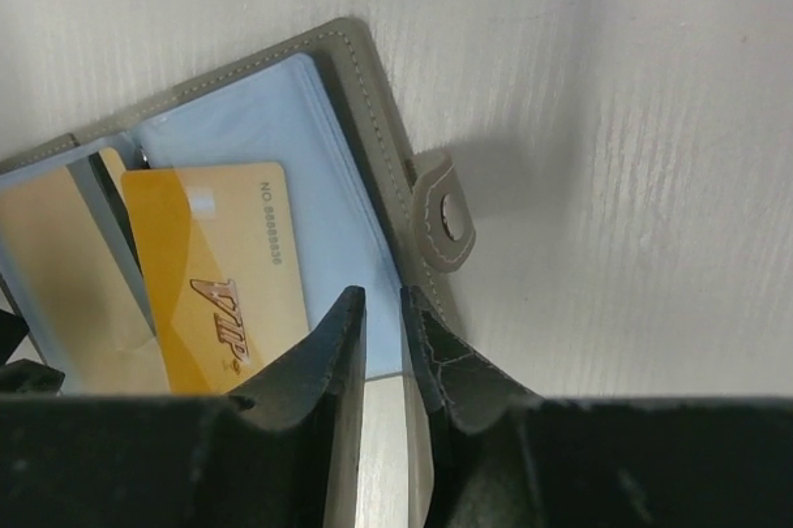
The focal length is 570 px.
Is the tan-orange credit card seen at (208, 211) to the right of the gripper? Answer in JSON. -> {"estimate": false}
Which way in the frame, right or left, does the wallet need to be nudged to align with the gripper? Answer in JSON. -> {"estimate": "right"}
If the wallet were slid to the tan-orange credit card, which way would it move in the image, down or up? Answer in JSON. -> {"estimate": "down"}
